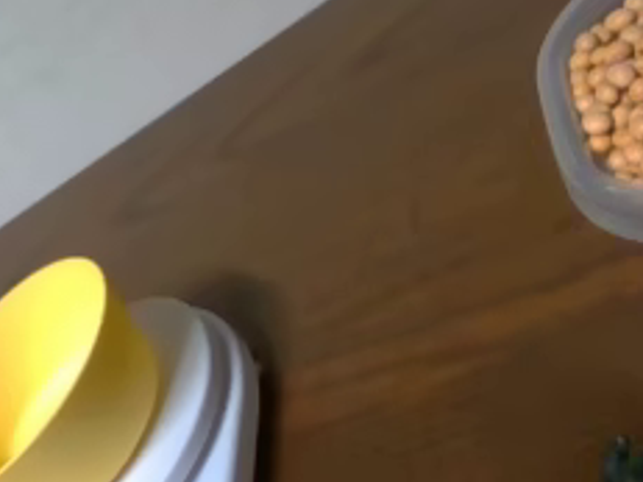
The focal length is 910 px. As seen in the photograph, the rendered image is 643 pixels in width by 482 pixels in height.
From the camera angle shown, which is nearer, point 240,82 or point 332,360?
point 332,360

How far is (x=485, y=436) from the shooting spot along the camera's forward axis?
30.8cm

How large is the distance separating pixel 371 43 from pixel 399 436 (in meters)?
0.274

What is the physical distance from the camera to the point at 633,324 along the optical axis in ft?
0.995

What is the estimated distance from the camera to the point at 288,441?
359 millimetres

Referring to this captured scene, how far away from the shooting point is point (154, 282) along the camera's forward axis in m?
0.511

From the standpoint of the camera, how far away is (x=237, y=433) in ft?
1.140

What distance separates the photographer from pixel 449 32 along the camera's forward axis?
0.488 m

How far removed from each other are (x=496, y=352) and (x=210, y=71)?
385 mm

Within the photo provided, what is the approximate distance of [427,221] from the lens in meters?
0.397

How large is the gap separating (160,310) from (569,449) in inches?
7.47

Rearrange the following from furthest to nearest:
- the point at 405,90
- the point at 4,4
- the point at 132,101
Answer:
the point at 132,101, the point at 4,4, the point at 405,90

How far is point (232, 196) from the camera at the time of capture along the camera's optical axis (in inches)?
20.51

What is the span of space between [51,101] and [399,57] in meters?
0.292

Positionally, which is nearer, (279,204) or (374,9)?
(279,204)

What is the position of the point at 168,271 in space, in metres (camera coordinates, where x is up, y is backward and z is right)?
(-0.017, -0.512, -0.088)

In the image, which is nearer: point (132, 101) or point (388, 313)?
point (388, 313)

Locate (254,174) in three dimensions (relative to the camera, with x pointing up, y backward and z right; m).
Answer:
(0.038, -0.521, -0.039)

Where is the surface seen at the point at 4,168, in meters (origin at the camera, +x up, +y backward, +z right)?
(0.060, -0.706, -0.258)

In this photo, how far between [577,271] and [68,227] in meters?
0.415

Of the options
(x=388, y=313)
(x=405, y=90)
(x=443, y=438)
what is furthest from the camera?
(x=405, y=90)

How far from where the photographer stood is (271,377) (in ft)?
1.286

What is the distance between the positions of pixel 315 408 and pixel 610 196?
16.3cm
